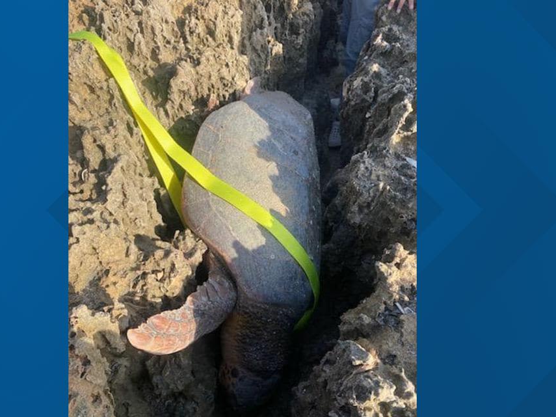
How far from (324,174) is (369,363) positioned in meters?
2.15

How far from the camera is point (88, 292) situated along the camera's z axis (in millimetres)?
2022

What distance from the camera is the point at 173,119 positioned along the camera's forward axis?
9.78 ft

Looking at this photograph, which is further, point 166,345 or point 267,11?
point 267,11

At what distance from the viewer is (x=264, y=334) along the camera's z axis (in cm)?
263

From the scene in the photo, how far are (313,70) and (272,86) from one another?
1.00m

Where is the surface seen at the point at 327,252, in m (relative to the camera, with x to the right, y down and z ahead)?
(0.31, 0.28, 2.93)

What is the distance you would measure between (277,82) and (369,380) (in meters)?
2.81

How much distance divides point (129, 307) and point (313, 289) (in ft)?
3.45

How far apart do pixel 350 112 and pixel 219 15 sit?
3.77ft

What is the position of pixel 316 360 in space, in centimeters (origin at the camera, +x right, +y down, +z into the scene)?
(21, 86, 261)

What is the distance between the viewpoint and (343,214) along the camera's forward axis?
2869 mm

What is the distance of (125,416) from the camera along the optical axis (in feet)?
6.53

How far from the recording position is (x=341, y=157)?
366cm

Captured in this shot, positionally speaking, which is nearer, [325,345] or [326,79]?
[325,345]

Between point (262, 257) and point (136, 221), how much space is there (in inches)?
27.7

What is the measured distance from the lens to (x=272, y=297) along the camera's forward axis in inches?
100

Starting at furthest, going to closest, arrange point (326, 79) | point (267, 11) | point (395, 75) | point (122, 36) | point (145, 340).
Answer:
1. point (326, 79)
2. point (267, 11)
3. point (395, 75)
4. point (122, 36)
5. point (145, 340)

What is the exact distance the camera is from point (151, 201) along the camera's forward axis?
8.29 feet

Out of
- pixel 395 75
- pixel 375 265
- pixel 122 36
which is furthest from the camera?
pixel 395 75

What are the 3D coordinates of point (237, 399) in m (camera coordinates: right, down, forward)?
(-0.24, 1.12, 2.70)

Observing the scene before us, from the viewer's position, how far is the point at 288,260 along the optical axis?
255 centimetres

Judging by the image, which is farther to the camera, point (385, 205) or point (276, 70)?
point (276, 70)
